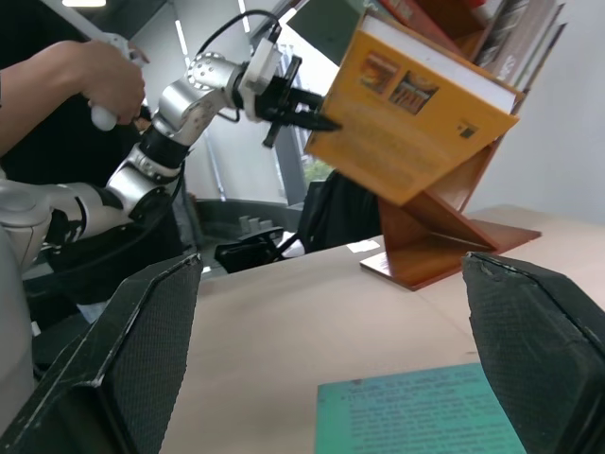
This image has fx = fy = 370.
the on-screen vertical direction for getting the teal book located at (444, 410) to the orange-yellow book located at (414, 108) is up
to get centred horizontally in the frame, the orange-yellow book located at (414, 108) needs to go left.
